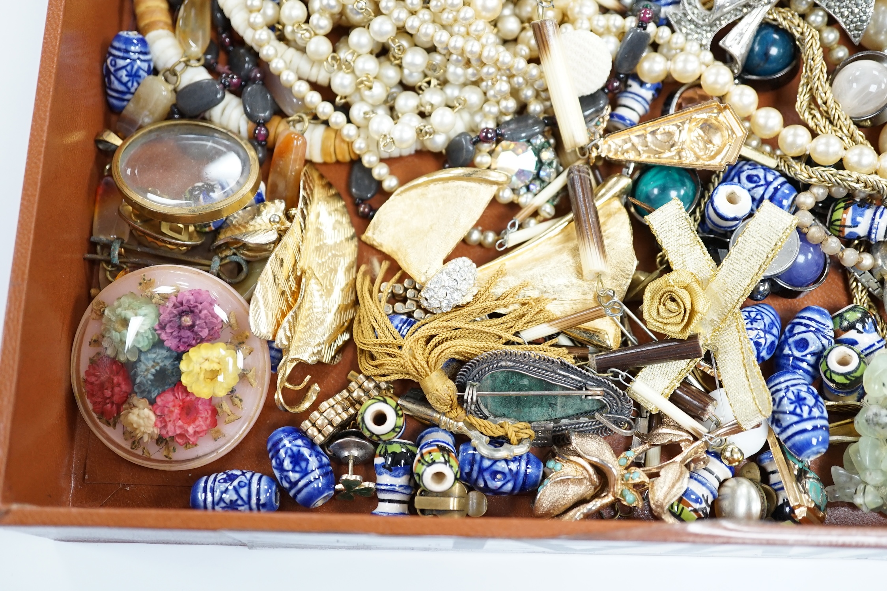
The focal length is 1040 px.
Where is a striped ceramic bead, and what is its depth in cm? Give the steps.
Position in the image: (394, 477)
Edge pixels: (390, 515), (396, 439)
Size in pixels = √((396 - 390)² + (515 - 439)²) = 76 px
True size ≈ 1.6 cm
Distance from the camera = focal length × true size / size in pixels = 1040 × 1.6 / 76 = 21.9 cm
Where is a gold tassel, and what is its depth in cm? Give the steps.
Position in the image: (446, 343)
Edge pixels: (354, 334), (572, 359)
Size in pixels = √((572 - 354)² + (359 - 334)²) = 219 px
True size ≈ 4.8 cm
Distance from the camera = focal length × true size / size in pixels = 1040 × 4.8 / 219 = 22.8 cm
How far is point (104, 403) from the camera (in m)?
0.214
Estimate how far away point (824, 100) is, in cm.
24.3
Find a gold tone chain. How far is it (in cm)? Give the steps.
Position in the image: (815, 82)
Edge pixels: (783, 8), (847, 146)
Size in pixels = √((847 - 783)² + (146 - 8)²) = 152 px
True size ≈ 3.6 cm
Distance from the camera = focal length × true size / size in pixels = 1040 × 3.6 / 152 = 24.6 cm
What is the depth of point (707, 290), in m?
0.227
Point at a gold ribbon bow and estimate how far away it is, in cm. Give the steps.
Position in the image: (712, 302)
Edge pixels: (677, 199), (744, 428)
Size in pixels = √((744 - 677)² + (428 - 199)²) = 239 px
True size ≈ 5.1 cm
Distance from the camera = focal length × true size / size in pixels = 1040 × 5.1 / 239 = 22.2 cm
